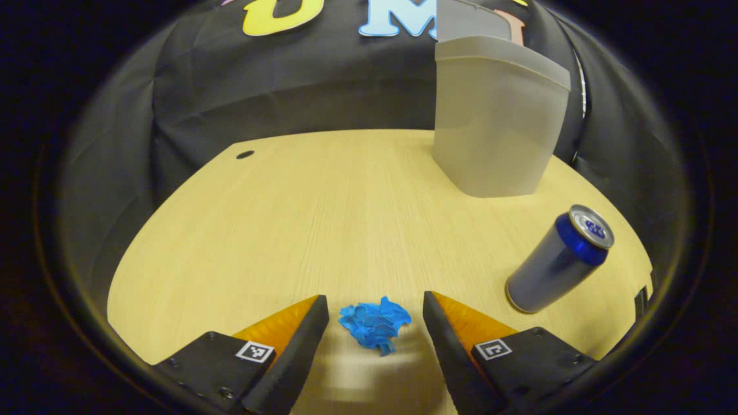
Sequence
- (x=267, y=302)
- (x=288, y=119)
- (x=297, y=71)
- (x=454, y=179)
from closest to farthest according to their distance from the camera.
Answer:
1. (x=267, y=302)
2. (x=454, y=179)
3. (x=297, y=71)
4. (x=288, y=119)

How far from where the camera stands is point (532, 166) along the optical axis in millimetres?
278

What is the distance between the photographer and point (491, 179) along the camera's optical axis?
11.58 inches

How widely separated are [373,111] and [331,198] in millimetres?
469

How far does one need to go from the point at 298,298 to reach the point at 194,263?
18.4cm

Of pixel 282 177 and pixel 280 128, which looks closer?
pixel 282 177

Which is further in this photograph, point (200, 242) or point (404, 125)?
point (404, 125)

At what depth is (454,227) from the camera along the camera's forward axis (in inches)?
10.47

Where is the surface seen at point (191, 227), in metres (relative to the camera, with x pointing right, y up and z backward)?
(-0.323, -0.039, -0.276)

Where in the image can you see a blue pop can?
[558,259]

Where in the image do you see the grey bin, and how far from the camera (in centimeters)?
(495, 118), 22.7 centimeters

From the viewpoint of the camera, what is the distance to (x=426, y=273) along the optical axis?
0.21m

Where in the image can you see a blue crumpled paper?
[374, 323]

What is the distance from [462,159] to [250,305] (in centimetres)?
37.6

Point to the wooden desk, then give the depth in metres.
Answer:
[321, 218], 0.291 metres

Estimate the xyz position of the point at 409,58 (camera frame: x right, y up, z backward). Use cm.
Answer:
(13.2, 54.8, -50.3)

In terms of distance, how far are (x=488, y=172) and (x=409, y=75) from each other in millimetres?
501

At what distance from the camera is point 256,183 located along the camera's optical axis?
39.0 centimetres

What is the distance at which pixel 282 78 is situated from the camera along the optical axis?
534 mm

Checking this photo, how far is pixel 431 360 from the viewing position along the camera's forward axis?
0.412ft

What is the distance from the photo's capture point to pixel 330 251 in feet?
0.79
